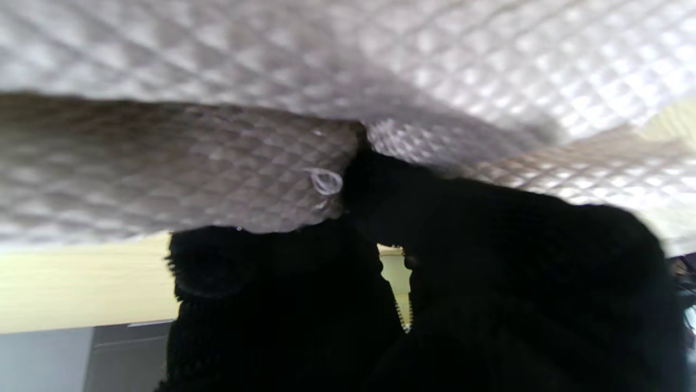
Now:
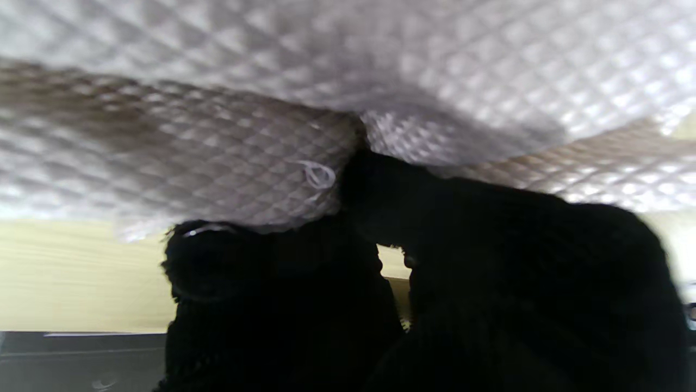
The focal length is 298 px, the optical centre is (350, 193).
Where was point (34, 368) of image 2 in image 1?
[121, 354]
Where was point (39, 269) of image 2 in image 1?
[150, 275]
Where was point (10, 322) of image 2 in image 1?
[103, 318]
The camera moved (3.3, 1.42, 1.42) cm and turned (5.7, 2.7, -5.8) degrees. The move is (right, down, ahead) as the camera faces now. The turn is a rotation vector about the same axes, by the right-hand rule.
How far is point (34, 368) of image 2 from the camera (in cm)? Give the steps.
Match in image 1: (121, 354)
Lens distortion: too large to triangulate
Depth ≈ 39.1 cm
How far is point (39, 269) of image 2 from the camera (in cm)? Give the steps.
Match in image 1: (150, 275)
Lens distortion: small
With the camera's turn undone = (150, 275) rotated by (-5.7, -2.7, 5.8) degrees = (113, 288)
Disparity in x = 113 - 39 = 74 px
Pixels from centre = 113 - 350 = -237 px
Depth = (focal length * move right - pixels from centre * move ahead) / disparity = (298 * 3.3 - (-237) * 1.42) / 74 = (983.4 - (-336.54)) / 74 = 1319.94 / 74 = 17.8 cm
